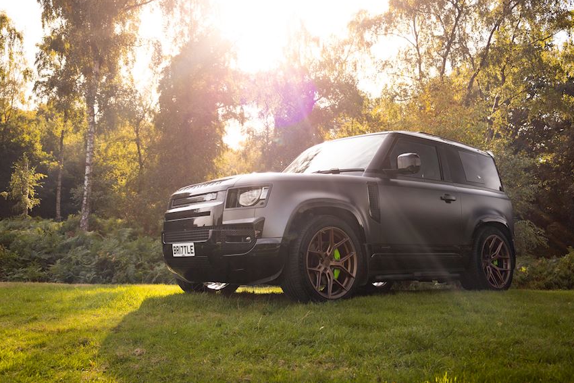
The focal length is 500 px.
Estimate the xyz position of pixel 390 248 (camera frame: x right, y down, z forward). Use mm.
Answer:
(1215, 664, 5867)

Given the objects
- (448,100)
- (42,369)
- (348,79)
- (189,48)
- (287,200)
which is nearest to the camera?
(42,369)

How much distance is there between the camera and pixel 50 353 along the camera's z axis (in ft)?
11.5

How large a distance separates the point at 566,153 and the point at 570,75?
815cm

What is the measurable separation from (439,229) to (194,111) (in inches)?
821

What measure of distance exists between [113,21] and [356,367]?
2238 centimetres

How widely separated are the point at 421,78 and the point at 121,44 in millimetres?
14792

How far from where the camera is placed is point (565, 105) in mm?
21322

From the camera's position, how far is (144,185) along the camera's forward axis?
1029 inches

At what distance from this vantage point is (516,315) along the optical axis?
4965 millimetres

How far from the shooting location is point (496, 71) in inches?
983

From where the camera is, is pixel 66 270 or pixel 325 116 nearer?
pixel 66 270

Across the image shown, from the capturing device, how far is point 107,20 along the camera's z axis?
71.3 ft

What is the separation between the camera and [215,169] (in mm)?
26891

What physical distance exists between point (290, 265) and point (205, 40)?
2235 cm

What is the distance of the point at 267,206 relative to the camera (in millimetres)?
5029

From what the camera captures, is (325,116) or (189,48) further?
(325,116)

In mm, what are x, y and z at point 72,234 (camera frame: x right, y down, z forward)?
(-7040, 1420, 16558)

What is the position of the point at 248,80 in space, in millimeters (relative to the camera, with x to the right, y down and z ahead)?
(-2226, -6472, 29431)

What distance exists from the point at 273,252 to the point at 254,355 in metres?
1.61

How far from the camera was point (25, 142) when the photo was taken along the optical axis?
3460 cm

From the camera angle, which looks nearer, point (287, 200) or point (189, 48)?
point (287, 200)

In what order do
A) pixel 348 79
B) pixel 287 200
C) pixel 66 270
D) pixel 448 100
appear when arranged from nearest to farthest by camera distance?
pixel 287 200 < pixel 66 270 < pixel 448 100 < pixel 348 79
